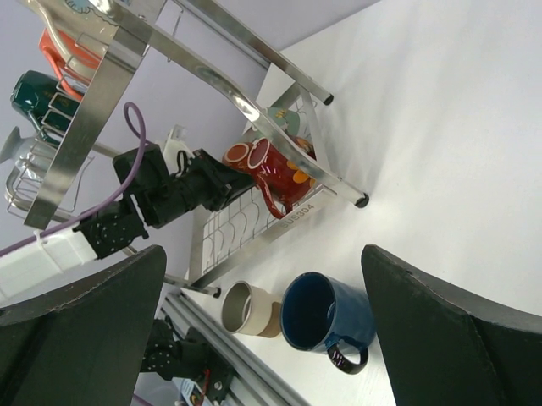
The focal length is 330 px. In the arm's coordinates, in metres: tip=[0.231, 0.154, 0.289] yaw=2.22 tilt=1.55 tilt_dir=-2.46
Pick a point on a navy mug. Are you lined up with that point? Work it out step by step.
Navy mug: pixel (326, 315)
Where the gripper would land if it went straight down: (497, 354)
Error right in the picture ≈ -0.181 m
Error up in the picture ≈ 0.081 m
Picture right, in the arm's axes = (cos(yaw), sin(yaw)) = (cos(2.22), sin(2.22)) = (-0.605, 0.797)
Picture up, in the arm's axes = (-sin(yaw), cos(yaw)) = (-0.797, -0.605)
Move = error right · picture right + error up · picture up = -0.181 · (-0.605, 0.797) + 0.081 · (-0.797, -0.605) = (0.045, -0.193) m
Target = tip + move = (0.231, 0.154) + (0.045, -0.193) = (0.276, -0.039) m
Length of the move = √(0.045² + (-0.193)²) = 0.198 m
Lined up (within 0.02 m)? 0.198 ≥ 0.02, so no
